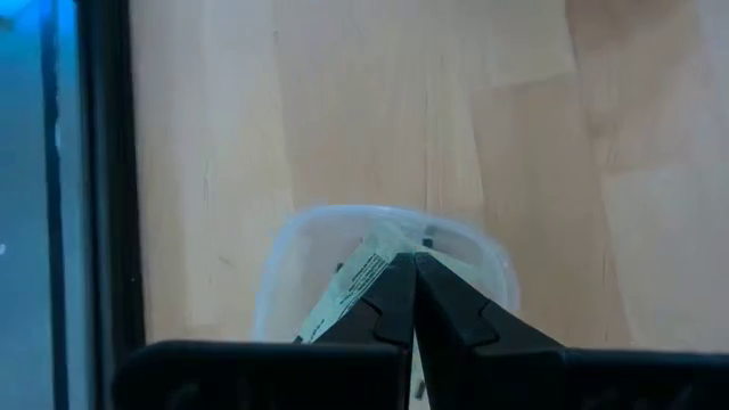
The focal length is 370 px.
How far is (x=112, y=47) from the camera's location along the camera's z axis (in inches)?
8.47

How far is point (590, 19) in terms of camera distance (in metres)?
0.16

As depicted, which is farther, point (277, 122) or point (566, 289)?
point (277, 122)

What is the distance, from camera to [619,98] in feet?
0.50

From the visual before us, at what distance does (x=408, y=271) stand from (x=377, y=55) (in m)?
0.13

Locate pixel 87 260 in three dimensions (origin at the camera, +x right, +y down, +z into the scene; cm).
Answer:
(-15.0, 2.8, 19.5)

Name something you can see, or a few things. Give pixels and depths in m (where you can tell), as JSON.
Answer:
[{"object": "bin", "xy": [299, 246], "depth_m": 0.181}, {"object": "packet", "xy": [359, 279]}]

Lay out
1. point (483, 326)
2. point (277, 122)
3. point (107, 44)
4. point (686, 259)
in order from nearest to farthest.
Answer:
point (483, 326), point (686, 259), point (277, 122), point (107, 44)

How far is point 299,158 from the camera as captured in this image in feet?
0.61

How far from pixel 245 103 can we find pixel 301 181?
5.5 centimetres

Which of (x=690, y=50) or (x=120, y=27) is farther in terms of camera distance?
(x=120, y=27)

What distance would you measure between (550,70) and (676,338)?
119 mm

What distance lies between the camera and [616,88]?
0.15 m

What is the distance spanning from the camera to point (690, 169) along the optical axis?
144 millimetres

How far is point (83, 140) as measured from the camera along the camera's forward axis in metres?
0.20

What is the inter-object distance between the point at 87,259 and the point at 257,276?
9.5cm

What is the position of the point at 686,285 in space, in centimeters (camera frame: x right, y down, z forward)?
(12.4, 3.0, 14.1)

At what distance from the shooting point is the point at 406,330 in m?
0.06
